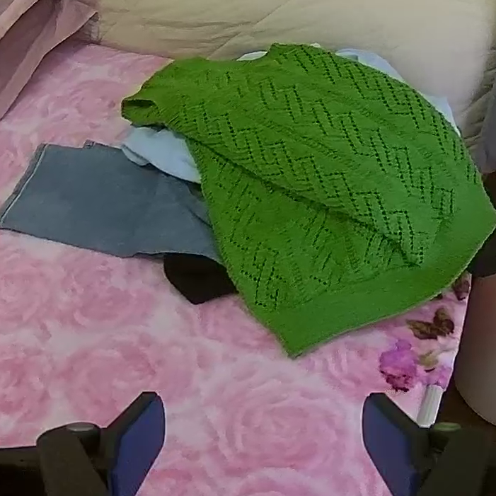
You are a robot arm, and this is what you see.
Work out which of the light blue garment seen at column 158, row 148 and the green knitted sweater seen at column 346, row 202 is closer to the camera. green knitted sweater
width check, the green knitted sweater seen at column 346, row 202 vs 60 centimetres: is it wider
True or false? False
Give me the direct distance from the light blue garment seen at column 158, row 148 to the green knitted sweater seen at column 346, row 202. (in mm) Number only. 266
